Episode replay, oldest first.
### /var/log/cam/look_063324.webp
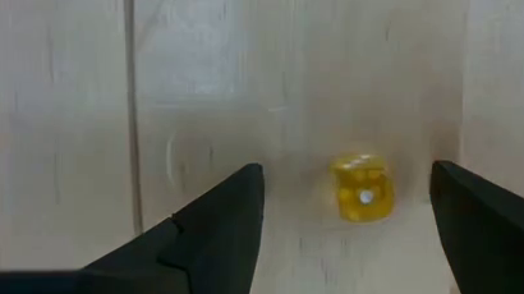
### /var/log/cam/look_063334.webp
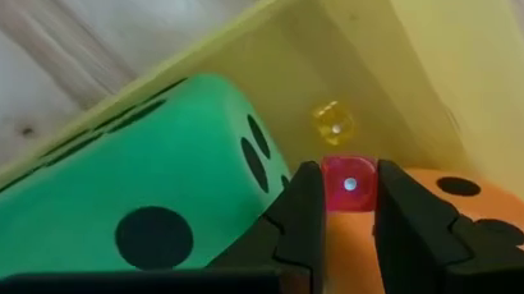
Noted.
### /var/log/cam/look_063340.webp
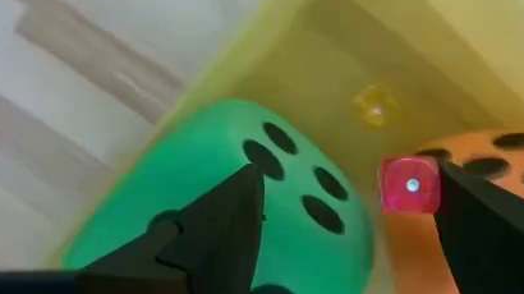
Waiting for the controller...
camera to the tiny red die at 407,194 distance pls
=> 10.3 centimeters
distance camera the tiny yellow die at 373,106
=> 18.2 centimeters
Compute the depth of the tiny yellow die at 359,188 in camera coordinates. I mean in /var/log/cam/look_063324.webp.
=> 11.0 centimeters
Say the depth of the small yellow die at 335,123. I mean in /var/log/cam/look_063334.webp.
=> 17.9 centimeters
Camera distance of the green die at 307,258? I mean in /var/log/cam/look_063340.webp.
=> 11.6 centimeters
